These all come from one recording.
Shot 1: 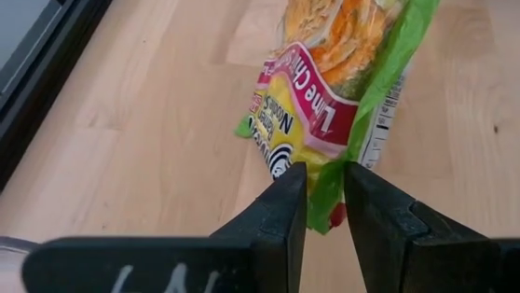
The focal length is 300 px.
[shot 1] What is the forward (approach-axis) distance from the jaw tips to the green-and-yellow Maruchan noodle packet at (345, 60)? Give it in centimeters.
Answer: 0.7 cm.
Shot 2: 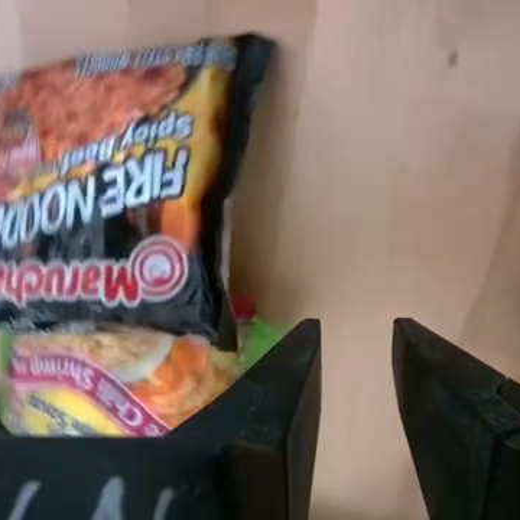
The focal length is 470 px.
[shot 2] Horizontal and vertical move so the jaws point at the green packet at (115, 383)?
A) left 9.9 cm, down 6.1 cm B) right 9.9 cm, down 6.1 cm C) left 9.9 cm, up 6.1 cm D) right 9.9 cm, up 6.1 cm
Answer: A)
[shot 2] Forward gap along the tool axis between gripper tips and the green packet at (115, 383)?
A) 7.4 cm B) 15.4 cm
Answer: A)
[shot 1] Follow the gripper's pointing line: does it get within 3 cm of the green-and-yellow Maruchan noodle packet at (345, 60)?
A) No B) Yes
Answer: A)
